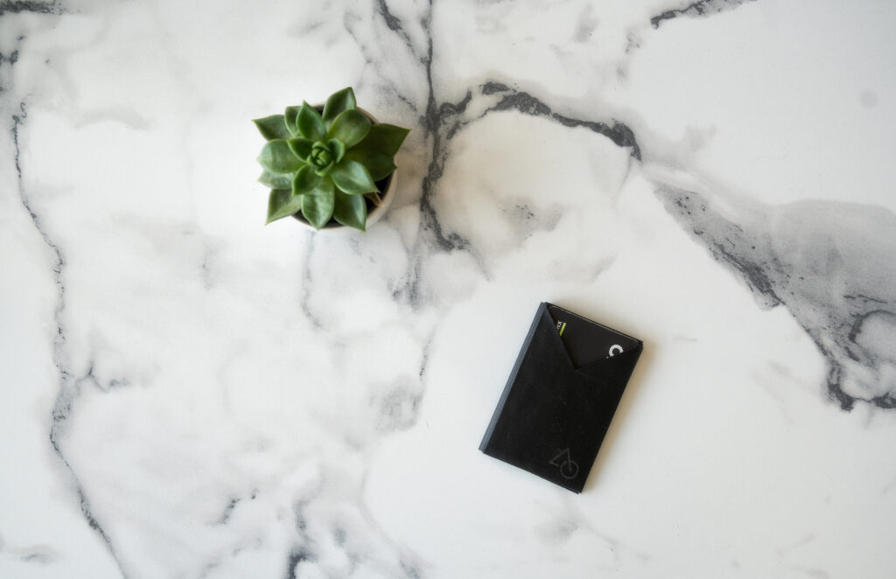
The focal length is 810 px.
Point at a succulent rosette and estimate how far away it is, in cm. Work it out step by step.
Position in the image: (326, 160)
Opposite edges: (260, 182), (409, 132)
Span in pixels = √((409 - 260)² + (182 - 132)²) = 157 px
Physical span ≈ 8.1 cm
Depth = focal length × physical span / span in pixels = 810 × 8.1 / 157 = 41.8 cm
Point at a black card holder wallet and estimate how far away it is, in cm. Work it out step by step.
Position in the image: (562, 397)
Opposite edges: (529, 470), (594, 322)
Span in pixels = √((594 - 529)² + (470 - 322)²) = 162 px
Physical span ≈ 9.6 cm
Depth = focal length × physical span / span in pixels = 810 × 9.6 / 162 = 48.0 cm
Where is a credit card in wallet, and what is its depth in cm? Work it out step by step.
Position in the image: (588, 337)
Opposite edges: (548, 310), (635, 347)
Span in pixels = √((635 - 548)² + (347 - 310)²) = 95 px
Physical span ≈ 5.6 cm
Depth = focal length × physical span / span in pixels = 810 × 5.6 / 95 = 47.7 cm
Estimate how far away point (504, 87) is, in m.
0.487
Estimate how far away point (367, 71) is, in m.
0.486
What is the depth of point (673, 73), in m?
0.485
